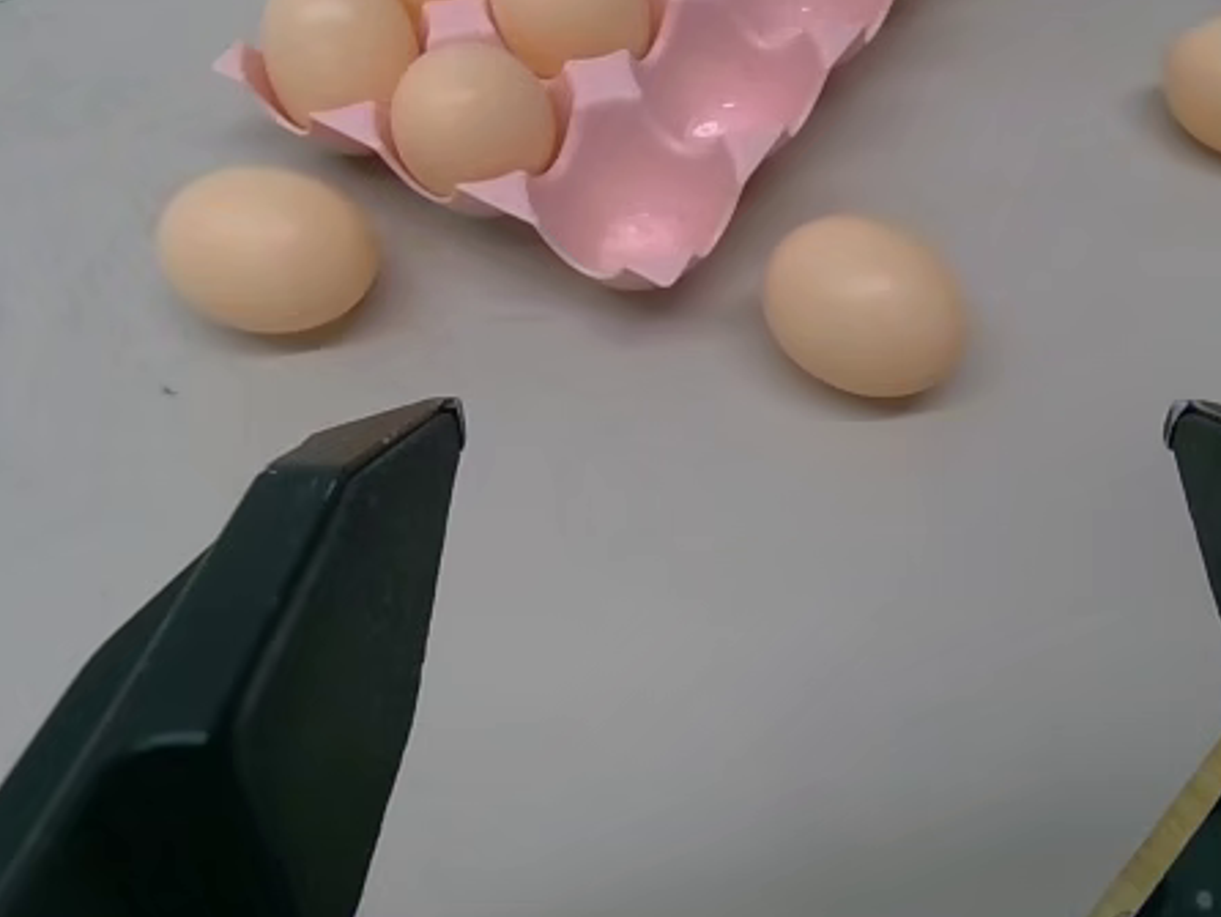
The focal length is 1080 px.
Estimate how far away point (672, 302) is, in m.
0.259
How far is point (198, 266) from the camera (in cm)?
22.9
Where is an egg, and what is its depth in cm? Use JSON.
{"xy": [266, 253], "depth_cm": 23.1}
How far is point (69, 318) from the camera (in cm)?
25.1
